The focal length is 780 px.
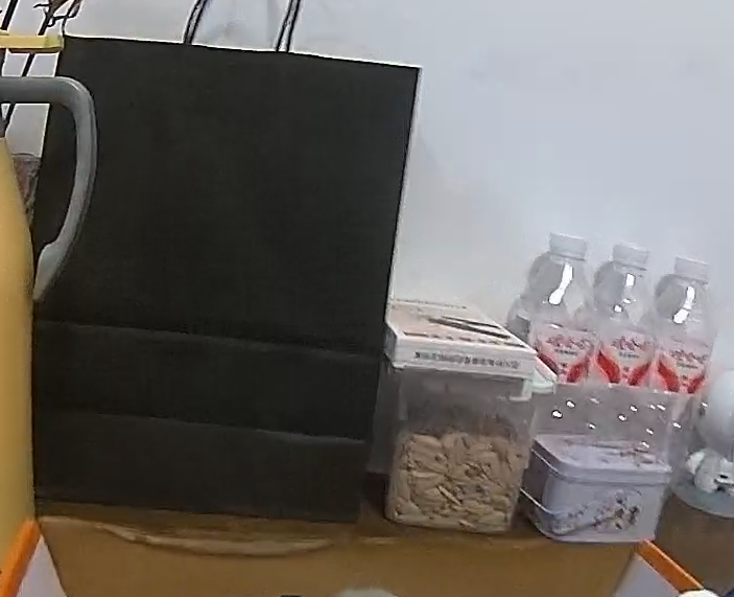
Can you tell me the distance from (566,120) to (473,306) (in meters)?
0.182

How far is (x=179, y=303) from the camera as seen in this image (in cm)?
52.0

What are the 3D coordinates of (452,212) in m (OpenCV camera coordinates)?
(0.071, -0.072, 0.649)

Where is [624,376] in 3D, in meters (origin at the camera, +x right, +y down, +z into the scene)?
(0.220, 0.063, 0.639)

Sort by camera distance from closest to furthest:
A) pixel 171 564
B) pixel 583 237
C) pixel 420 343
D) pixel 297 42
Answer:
pixel 171 564
pixel 420 343
pixel 297 42
pixel 583 237

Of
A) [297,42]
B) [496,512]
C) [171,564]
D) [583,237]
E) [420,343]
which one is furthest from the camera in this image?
[583,237]

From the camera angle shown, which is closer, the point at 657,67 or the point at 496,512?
the point at 496,512

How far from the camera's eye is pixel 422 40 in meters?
0.623

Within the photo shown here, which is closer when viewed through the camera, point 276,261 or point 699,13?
point 276,261

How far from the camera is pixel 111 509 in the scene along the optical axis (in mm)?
519

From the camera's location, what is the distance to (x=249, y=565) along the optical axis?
0.355 metres

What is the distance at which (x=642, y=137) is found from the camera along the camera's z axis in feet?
2.170

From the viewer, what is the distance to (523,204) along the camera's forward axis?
0.657m

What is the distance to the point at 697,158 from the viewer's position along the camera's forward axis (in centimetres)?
67.2

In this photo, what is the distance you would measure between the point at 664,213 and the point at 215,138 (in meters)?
0.405

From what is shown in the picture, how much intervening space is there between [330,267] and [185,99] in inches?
5.97

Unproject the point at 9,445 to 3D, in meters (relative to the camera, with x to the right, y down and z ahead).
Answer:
(-0.205, 0.078, 0.407)

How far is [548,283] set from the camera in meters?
0.650

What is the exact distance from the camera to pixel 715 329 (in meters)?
0.701

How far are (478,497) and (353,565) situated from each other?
0.206 meters

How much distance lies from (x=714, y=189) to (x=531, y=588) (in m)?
0.458

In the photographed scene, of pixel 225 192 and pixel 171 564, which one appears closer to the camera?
pixel 171 564

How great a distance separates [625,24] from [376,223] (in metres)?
0.321
